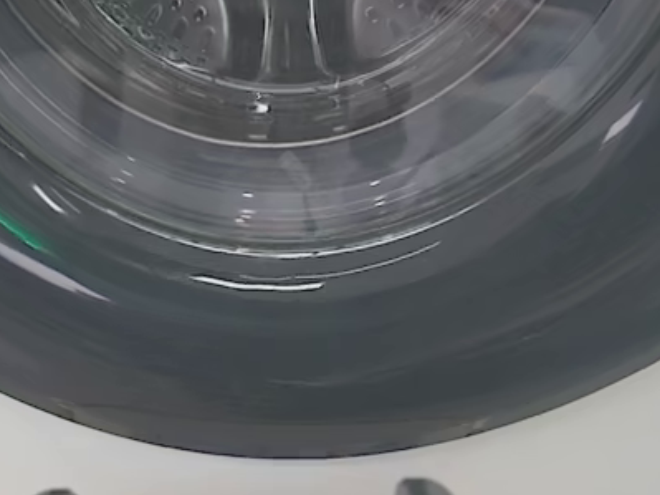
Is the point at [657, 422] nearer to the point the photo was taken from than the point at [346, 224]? nope
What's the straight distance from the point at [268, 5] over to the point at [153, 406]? 0.183 meters
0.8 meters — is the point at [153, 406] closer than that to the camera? yep
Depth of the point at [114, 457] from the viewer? 0.430 meters
